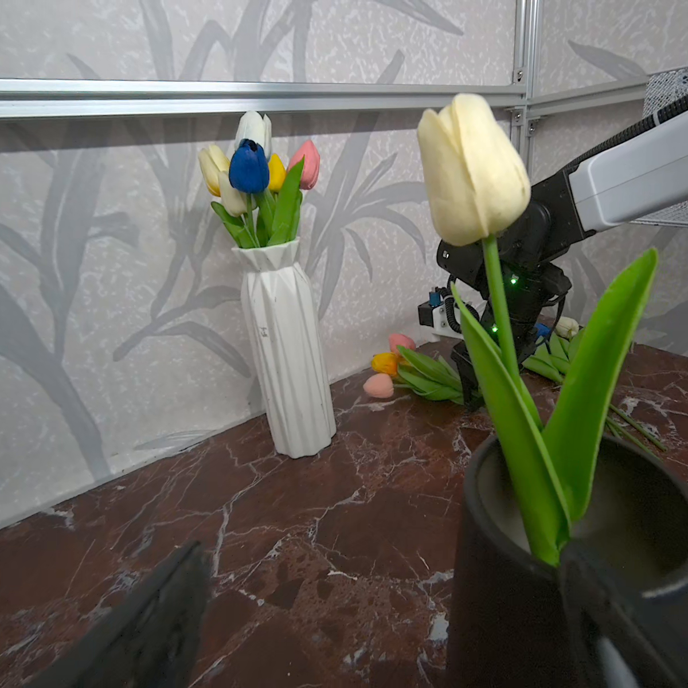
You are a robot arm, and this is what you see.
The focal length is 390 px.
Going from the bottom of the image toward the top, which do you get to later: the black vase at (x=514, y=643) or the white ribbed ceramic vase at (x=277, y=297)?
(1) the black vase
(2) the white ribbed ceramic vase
(2) the white ribbed ceramic vase
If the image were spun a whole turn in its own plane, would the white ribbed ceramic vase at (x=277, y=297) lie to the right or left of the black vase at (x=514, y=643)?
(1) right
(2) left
(2) left
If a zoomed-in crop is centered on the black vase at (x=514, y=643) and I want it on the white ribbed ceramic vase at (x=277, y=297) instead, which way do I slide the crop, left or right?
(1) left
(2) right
(1) left
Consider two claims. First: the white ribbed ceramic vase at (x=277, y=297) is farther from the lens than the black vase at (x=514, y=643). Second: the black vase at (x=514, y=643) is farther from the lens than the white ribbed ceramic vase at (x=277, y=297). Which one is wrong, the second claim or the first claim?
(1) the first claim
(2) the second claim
(2) the second claim
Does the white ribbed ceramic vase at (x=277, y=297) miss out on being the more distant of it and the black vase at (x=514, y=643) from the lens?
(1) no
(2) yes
(1) no
